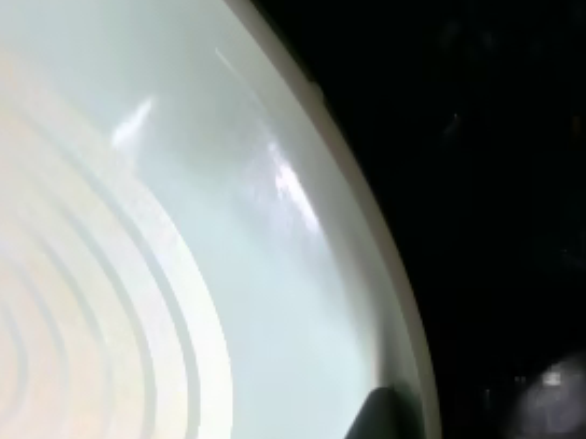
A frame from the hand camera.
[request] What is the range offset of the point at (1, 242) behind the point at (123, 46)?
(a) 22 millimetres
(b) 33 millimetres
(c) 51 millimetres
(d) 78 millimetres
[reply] (a)
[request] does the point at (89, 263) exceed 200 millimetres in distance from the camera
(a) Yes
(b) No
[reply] (b)
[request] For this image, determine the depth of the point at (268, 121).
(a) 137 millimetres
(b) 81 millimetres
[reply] (b)
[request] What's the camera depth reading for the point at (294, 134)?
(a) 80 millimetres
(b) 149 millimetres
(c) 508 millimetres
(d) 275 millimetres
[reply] (a)
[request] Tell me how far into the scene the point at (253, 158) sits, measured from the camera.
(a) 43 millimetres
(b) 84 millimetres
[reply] (b)
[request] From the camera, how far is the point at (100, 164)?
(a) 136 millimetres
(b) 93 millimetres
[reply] (b)
